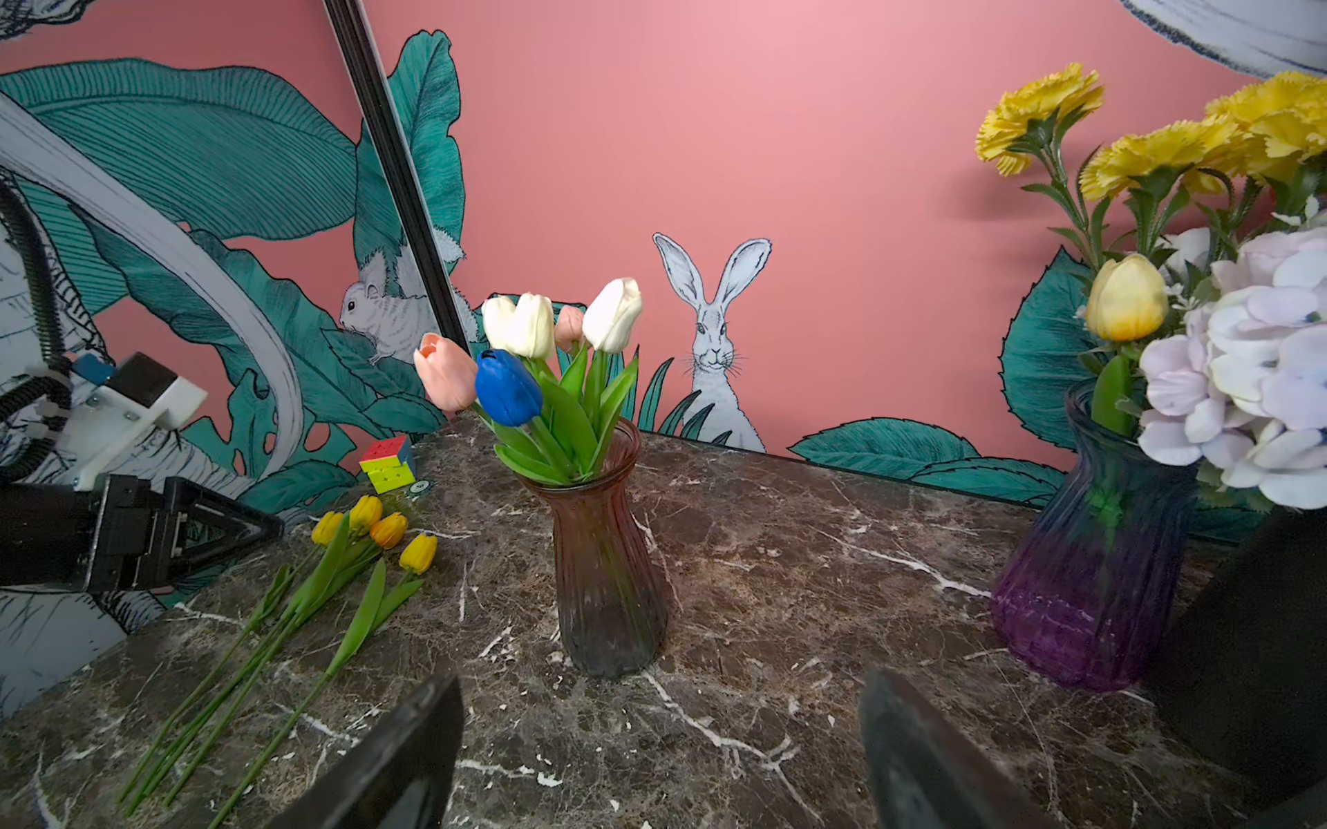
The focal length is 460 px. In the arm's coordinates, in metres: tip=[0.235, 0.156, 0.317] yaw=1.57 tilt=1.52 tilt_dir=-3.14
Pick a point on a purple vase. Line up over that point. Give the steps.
Purple vase: pixel (1090, 603)
Going straight down, the gripper lands: below the picture
Error right in the picture ≈ 0.301 m
Error up in the picture ≈ 0.185 m
Picture right, in the arm's axes = (cos(yaw), sin(yaw)) = (cos(1.57), sin(1.57)) = (0.001, 1.000)
Picture up, in the arm's axes = (-sin(yaw), cos(yaw)) = (-1.000, 0.001)
Move = error right × picture right + error up × picture up = 0.301 × (0.001, 1.000) + 0.185 × (-1.000, 0.001) = (-0.185, 0.301) m
Target = tip + move = (0.235, 0.156) + (-0.185, 0.301) = (0.050, 0.457) m
Length of the move = √((-0.185)² + 0.301²) = 0.353 m
Lined up before moving (within 0.02 m)? 0.353 ≥ 0.02, so no
